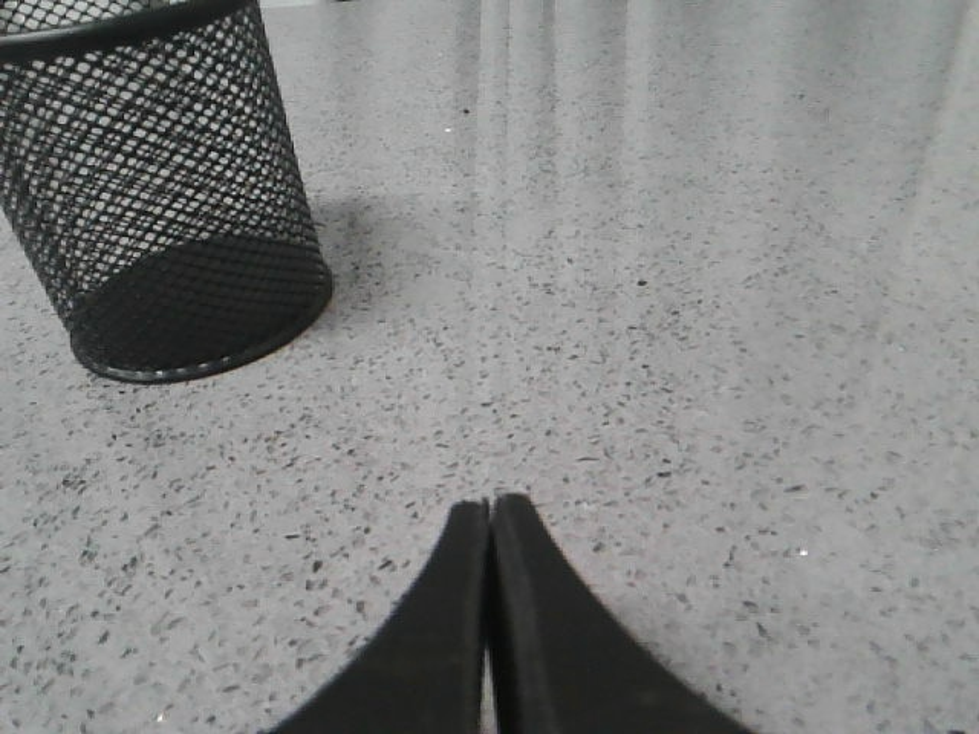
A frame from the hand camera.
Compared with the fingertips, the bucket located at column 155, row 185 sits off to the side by eight centimetres left.
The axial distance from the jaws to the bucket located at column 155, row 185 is nine centimetres.
